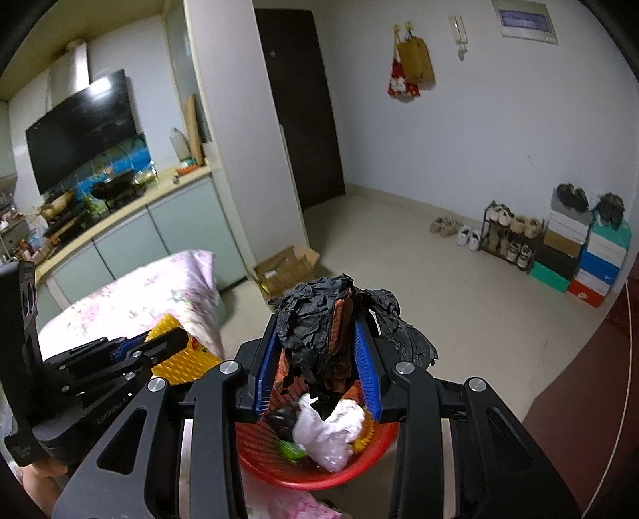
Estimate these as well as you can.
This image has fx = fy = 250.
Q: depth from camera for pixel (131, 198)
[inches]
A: About 41.5in.
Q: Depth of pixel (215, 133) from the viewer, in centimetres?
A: 84.9cm, roughly.
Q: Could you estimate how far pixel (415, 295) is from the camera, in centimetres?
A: 120.2cm or so.
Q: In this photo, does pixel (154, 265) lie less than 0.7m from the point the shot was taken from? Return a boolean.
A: True
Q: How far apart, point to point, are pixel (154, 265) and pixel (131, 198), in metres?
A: About 0.895m, straight-line.
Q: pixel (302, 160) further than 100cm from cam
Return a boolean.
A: True
